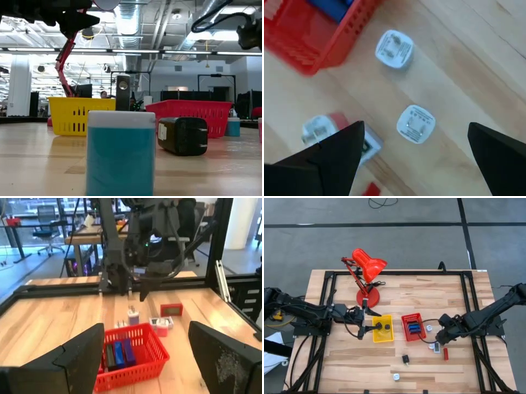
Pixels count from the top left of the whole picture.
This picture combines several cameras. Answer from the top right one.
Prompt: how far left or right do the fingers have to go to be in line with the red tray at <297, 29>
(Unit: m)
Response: 0.125 left

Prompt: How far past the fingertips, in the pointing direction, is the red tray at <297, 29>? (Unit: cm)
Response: 11.4

